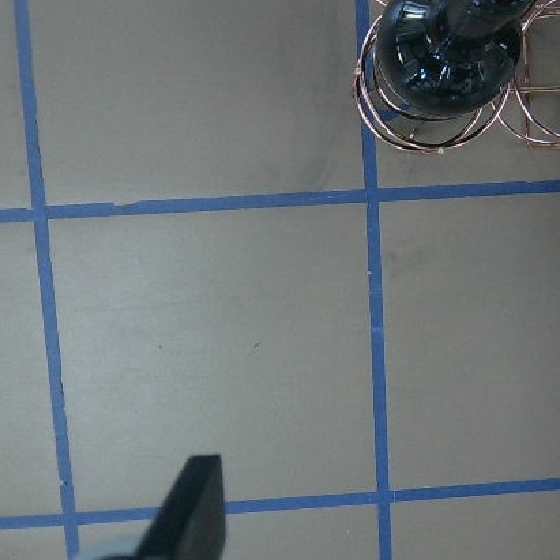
The distance separating the bottle near [450, 34] from the fingertips is 0.184 m.
